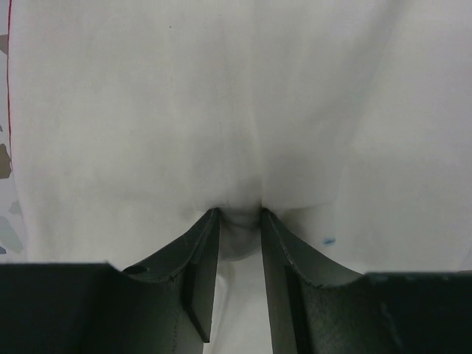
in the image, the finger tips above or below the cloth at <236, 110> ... below
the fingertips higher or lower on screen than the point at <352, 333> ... higher
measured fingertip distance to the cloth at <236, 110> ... 2 in
